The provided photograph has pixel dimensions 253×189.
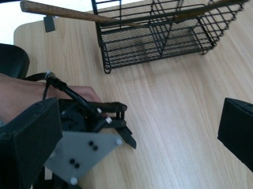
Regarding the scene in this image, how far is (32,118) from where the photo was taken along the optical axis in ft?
0.217

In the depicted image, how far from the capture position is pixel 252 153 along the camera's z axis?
0.074 meters

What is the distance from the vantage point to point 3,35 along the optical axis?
46.37 inches

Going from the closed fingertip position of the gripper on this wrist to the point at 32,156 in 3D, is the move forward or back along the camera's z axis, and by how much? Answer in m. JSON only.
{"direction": "back", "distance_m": 0.047}

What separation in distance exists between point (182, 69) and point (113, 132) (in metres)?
0.174

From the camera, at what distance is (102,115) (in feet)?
0.730

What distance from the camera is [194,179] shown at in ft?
0.824

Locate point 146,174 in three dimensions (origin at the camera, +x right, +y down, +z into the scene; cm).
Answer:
(3.0, 11.8, 25.4)

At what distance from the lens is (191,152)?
26.6 centimetres

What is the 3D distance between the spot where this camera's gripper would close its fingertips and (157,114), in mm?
186

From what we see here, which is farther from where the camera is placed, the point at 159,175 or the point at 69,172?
the point at 159,175

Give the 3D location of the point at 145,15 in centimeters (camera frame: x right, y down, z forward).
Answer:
(4.2, -17.4, 37.6)

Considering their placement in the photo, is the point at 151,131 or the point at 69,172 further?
the point at 151,131

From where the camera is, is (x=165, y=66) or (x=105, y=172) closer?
(x=105, y=172)

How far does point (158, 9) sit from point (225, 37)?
152 millimetres

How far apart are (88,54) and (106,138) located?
0.731 ft

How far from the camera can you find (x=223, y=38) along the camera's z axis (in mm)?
358

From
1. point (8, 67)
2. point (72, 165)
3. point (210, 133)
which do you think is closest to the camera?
point (72, 165)

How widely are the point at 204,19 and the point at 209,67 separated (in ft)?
0.389

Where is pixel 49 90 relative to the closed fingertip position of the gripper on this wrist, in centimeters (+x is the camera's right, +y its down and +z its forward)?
(-10.1, -1.1, 9.5)

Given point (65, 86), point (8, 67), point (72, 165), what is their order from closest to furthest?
point (72, 165) < point (65, 86) < point (8, 67)

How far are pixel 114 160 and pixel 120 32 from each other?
0.249 m

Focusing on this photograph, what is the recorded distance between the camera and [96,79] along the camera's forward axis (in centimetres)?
31.6

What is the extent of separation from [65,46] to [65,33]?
0.110ft

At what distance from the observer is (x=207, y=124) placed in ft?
0.932

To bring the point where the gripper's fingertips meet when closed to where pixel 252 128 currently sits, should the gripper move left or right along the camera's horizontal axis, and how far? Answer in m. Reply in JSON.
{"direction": "right", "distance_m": 0.046}

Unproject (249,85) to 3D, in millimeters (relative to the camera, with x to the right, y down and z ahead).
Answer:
(223, -17, 313)
